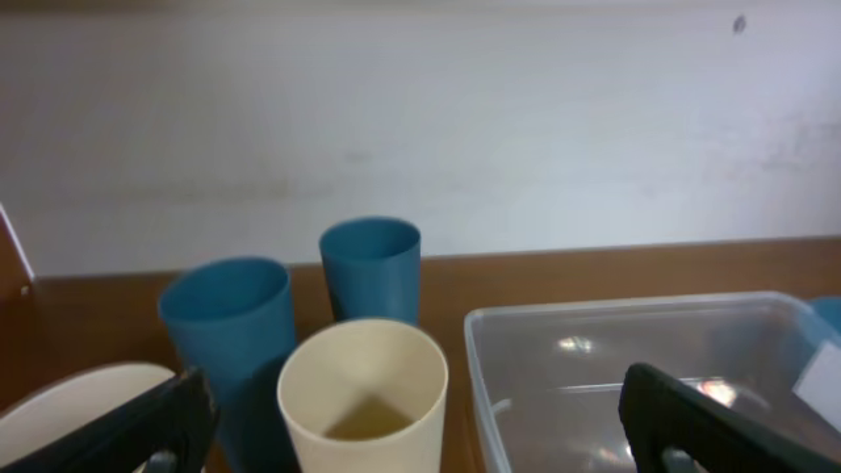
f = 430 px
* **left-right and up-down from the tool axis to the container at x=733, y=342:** right: 30.8 cm, then down: 20.4 cm
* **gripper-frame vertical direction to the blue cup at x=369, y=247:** down
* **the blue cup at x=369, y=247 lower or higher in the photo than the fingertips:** higher
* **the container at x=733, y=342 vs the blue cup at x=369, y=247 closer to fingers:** blue cup
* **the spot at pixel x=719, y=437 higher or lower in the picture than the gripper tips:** lower
